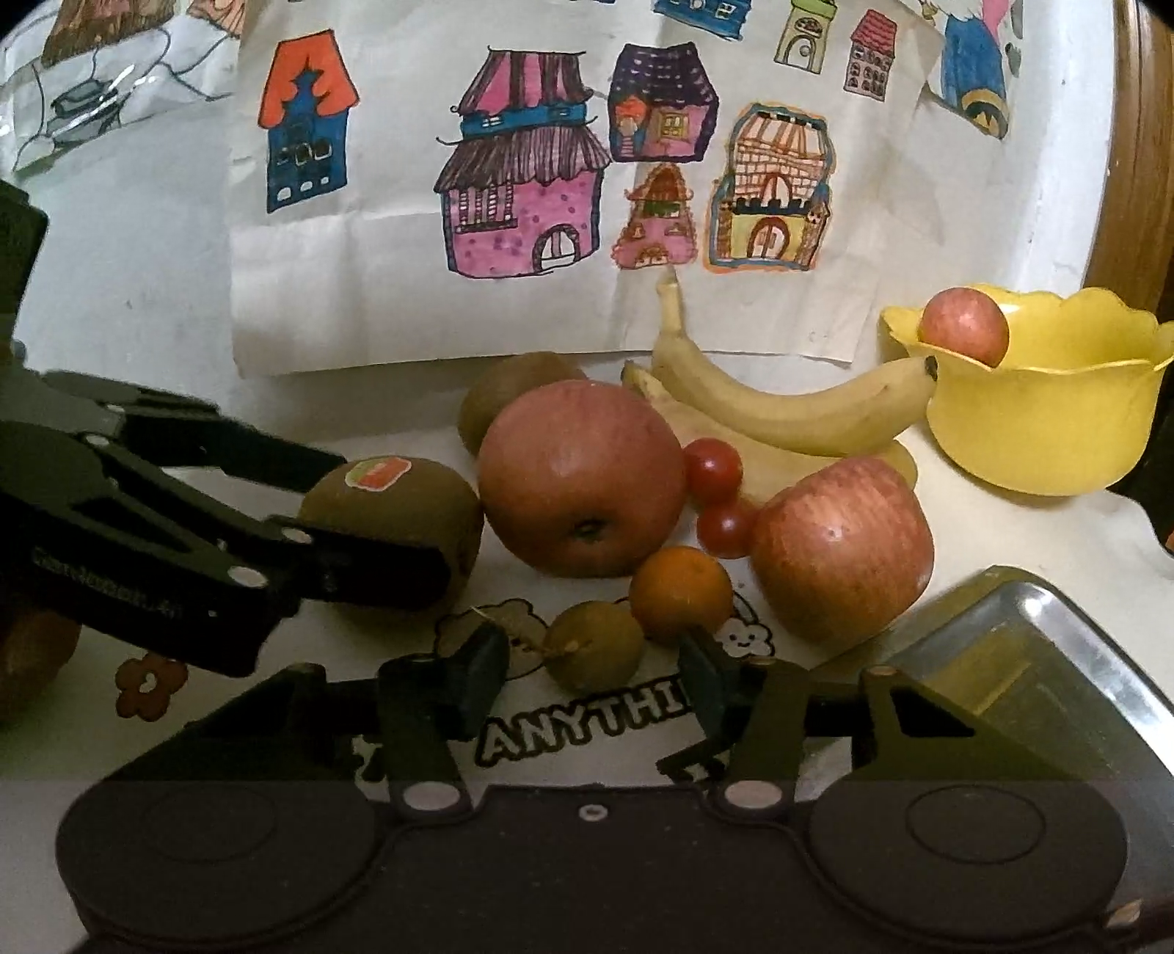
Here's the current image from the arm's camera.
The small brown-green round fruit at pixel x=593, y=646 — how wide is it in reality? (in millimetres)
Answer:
About 30 millimetres
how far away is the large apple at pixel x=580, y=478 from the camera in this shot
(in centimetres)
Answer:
About 16 centimetres
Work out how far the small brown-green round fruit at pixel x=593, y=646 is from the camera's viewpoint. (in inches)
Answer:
About 6 inches
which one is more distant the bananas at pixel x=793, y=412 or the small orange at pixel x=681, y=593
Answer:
The bananas
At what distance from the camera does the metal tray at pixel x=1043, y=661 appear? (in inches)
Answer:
About 7 inches
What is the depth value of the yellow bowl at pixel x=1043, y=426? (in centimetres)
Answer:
About 21 centimetres
